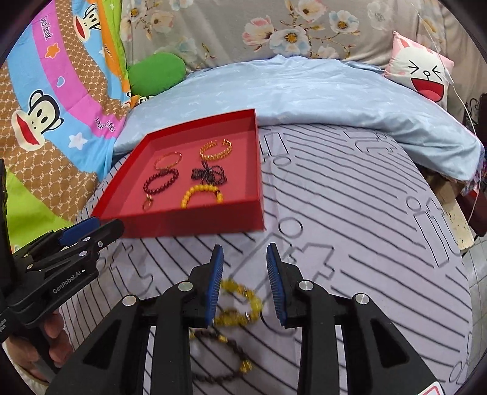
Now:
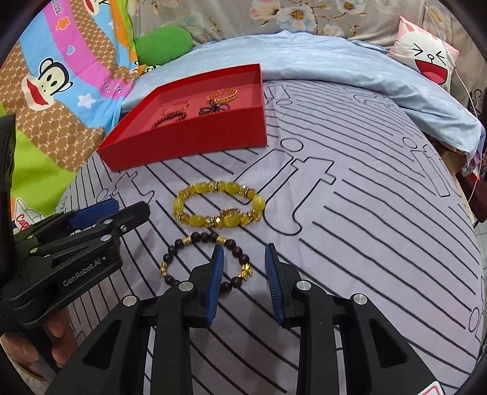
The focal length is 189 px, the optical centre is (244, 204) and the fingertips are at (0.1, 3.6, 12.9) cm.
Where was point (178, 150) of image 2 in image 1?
[173, 232]
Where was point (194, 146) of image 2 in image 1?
[188, 230]
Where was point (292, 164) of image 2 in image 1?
[290, 255]
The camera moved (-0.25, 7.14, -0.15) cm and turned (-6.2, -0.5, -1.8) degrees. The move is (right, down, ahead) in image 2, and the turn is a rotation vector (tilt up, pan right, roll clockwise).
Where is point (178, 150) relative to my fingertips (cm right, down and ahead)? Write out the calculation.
In image 1: (173, 232)
Lens distortion: too large to triangulate
Depth ~ 21.1 cm
Right of the camera ~ -7.9 cm
Down from the camera ~ -6.5 cm
From the fingertips = (right, down, depth) - fingertips = (-7.9, -6.5, 21.1) - (0.1, 3.6, 12.9) = (-8.0, -10.1, 8.2) cm
Would the fingertips close on that exact spot? no
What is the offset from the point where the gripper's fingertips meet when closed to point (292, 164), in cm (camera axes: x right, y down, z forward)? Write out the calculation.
In image 1: (290, 255)
Lens distortion: small
With the camera's turn undone = (290, 255) rotated by (6.2, 0.5, 1.8) degrees = (289, 235)
Shift in y = 235 - 164 = 71 px
Pixels from centre = 235 - 204 = 31 px
Depth = (focal length * move down - pixels from centre * move ahead) / shift = (189 * 7.14 - 31 * (-0.15)) / 71 = (1349.46 - (-4.65)) / 71 = 1354.11 / 71 = 19.1 cm
Right of the camera ~ 5.0 cm
Down from the camera ~ -4.2 cm
From the fingertips = (right, down, depth) - fingertips = (5.0, -4.2, 19.1) - (0.1, 3.6, 12.9) = (4.9, -7.8, 6.2) cm
Would the fingertips close on that exact spot? no
